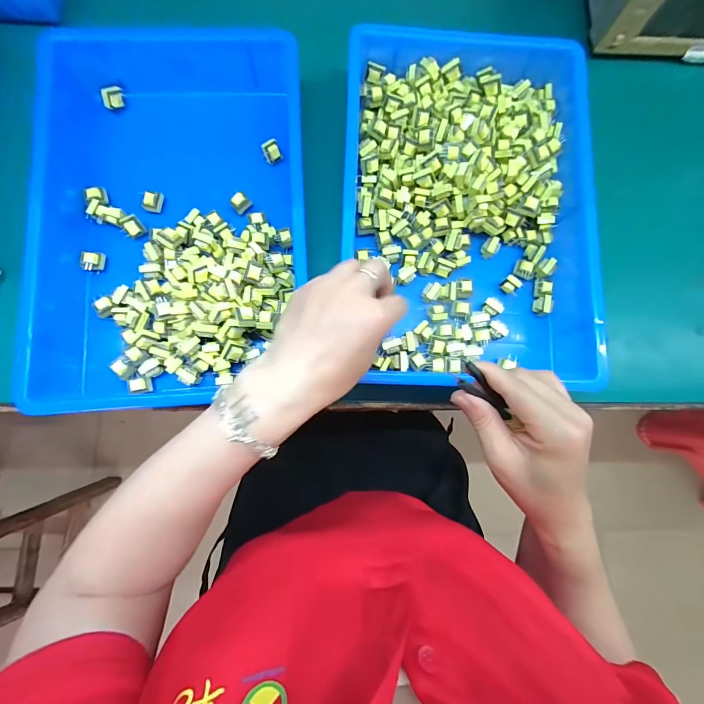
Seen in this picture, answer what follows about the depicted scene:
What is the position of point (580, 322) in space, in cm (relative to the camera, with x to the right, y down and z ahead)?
(22.1, -2.9, 33.9)

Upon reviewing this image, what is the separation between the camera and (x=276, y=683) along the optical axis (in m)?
0.17

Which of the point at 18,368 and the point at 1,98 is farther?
the point at 1,98

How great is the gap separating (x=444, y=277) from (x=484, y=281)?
4.6cm

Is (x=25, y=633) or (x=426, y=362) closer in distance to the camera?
(x=25, y=633)

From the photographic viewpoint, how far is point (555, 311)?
372 mm

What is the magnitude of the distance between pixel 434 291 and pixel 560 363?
0.494 ft

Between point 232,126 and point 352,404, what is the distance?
337 mm

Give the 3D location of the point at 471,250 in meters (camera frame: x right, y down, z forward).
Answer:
(0.132, -0.112, 0.387)

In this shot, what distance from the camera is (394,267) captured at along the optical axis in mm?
375

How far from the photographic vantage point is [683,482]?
103.0 cm

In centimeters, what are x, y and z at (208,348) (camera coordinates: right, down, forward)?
(-14.0, -0.4, 34.4)

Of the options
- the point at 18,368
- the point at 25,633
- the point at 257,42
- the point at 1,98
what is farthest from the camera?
the point at 1,98

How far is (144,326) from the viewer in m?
0.34

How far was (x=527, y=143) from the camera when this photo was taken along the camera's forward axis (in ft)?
1.19

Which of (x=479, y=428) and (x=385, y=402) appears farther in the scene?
(x=385, y=402)

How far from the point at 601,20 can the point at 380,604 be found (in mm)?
642

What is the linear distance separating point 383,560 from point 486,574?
0.06 metres

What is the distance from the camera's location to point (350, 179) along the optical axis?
0.34 metres

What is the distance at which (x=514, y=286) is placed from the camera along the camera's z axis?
368mm

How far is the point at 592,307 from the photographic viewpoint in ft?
1.07

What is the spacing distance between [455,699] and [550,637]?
0.07 m

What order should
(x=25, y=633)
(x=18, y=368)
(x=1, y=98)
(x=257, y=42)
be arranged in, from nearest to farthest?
(x=25, y=633) → (x=18, y=368) → (x=257, y=42) → (x=1, y=98)
